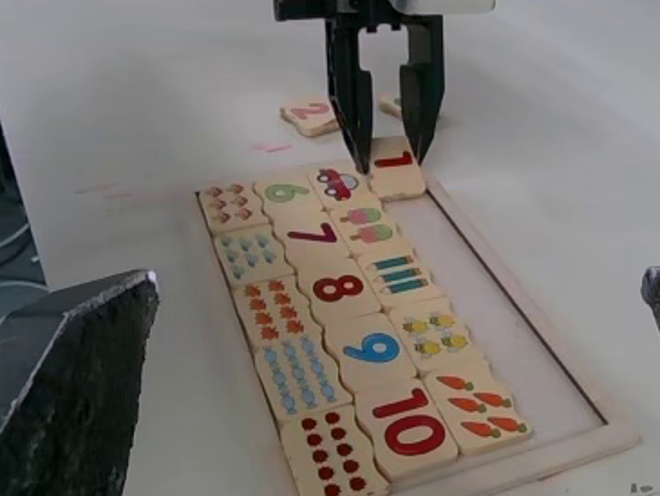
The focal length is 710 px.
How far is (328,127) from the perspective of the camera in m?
0.411

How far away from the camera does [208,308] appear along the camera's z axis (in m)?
0.294

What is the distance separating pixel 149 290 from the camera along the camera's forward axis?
104mm

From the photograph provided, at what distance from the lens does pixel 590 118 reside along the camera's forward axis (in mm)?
430

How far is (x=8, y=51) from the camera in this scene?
1.590 feet

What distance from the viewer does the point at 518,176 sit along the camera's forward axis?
1.237 ft

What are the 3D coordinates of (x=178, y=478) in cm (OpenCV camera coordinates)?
(-5.1, 7.6, 23.4)

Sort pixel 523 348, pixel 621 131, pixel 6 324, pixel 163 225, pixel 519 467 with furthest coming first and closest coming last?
pixel 621 131, pixel 163 225, pixel 523 348, pixel 519 467, pixel 6 324

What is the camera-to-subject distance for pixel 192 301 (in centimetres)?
29.8

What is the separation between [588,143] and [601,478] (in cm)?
22.7

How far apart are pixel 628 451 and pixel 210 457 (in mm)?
145

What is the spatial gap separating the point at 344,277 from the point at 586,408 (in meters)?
0.110

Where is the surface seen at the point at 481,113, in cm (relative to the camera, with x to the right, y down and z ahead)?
(9.2, -8.2, 42.9)

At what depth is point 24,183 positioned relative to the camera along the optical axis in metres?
0.363

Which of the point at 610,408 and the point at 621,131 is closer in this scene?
the point at 610,408

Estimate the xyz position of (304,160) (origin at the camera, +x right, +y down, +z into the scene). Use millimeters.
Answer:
(-14, -48, 386)

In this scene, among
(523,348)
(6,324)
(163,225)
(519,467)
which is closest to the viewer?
(6,324)

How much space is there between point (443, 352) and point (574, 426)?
0.054 metres

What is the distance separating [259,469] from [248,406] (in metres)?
0.027

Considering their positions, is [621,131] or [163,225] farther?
[621,131]

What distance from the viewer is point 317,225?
13.14 inches

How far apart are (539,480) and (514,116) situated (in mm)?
252

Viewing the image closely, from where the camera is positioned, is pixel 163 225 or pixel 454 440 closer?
pixel 454 440
